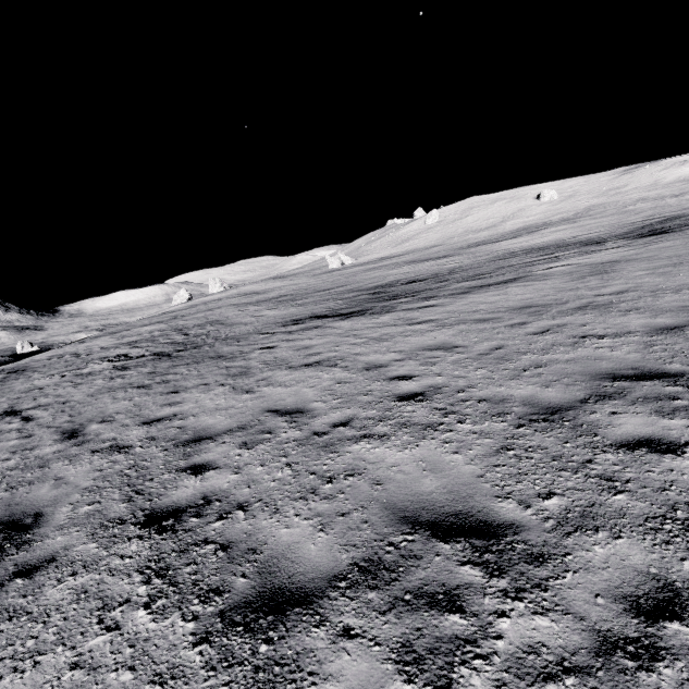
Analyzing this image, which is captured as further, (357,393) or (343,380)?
(343,380)

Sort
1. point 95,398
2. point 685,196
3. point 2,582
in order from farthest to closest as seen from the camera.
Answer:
1. point 685,196
2. point 95,398
3. point 2,582

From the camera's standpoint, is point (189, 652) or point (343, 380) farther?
point (343, 380)

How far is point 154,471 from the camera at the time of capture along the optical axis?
5.51 meters

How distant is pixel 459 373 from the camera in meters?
6.78

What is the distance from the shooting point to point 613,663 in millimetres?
2046

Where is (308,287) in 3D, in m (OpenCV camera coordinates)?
(-4.39, -6.91, 42.62)

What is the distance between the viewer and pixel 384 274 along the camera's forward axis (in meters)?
36.6

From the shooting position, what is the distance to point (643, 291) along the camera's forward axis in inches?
378

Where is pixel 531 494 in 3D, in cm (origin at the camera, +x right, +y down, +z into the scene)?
(185, 148, 343)

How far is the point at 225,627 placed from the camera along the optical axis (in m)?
2.75

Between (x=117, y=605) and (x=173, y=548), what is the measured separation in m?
0.65

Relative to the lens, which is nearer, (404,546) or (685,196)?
(404,546)

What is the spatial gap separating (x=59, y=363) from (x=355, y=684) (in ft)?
86.5

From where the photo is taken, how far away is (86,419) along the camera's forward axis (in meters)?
8.97

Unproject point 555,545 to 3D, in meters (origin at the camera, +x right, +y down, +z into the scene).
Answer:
(1.73, 1.65, 2.85)

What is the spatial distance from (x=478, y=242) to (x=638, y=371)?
49.6m

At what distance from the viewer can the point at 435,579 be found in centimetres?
279

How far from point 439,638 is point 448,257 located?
131 feet

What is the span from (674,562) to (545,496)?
958 millimetres

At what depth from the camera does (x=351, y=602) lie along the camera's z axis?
2742mm

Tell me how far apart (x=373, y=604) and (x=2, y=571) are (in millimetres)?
4301

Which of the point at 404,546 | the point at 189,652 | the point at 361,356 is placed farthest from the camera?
the point at 361,356
